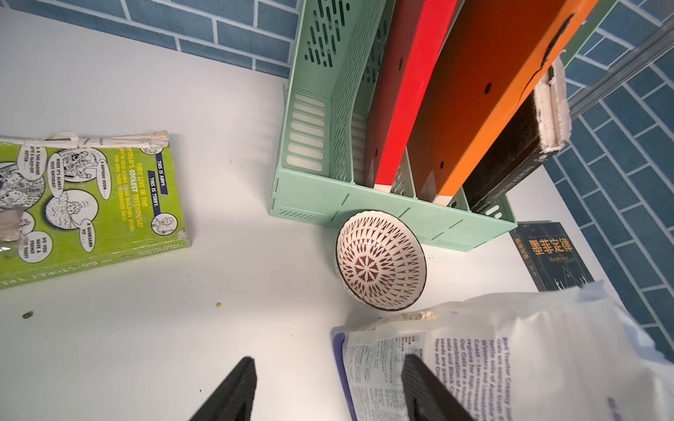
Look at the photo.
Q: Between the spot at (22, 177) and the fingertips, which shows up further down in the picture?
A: the fingertips
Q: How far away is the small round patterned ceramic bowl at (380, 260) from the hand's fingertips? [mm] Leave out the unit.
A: 232
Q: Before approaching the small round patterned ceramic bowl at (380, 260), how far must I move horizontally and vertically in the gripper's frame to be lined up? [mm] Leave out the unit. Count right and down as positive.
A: 68, 95
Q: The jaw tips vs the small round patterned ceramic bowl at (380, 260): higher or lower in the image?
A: lower
